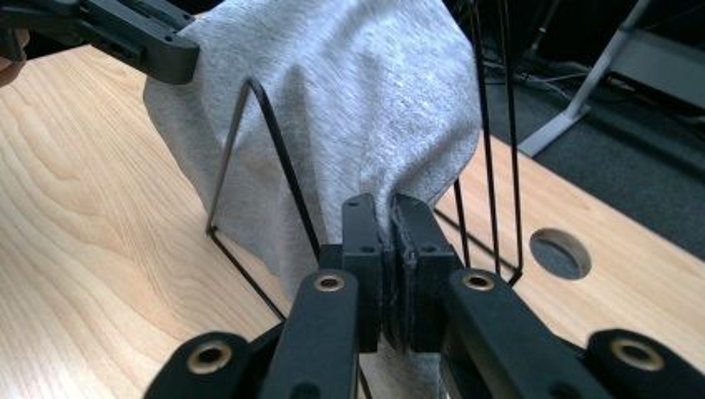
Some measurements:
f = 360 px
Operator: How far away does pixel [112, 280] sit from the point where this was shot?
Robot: 256 mm
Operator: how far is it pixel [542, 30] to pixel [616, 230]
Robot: 1640 mm
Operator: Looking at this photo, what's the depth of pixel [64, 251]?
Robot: 267 mm
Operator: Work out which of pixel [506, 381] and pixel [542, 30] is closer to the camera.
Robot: Pixel [506, 381]
